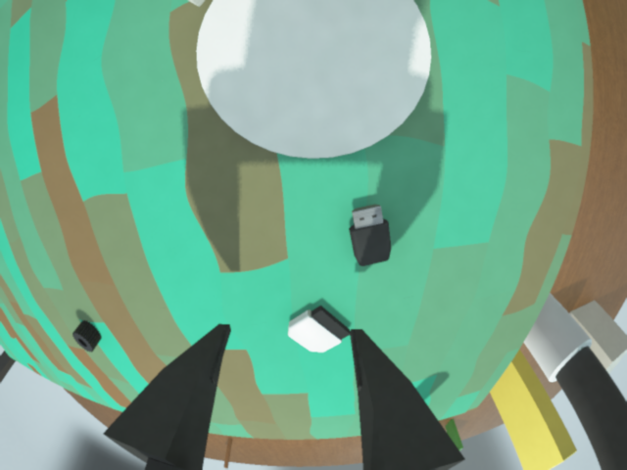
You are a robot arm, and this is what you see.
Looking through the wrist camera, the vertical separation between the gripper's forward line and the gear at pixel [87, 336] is 0.05 metres down.
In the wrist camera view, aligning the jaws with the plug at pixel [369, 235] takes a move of 0.04 metres right and 0.05 metres up.
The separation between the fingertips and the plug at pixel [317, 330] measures 0.03 metres.
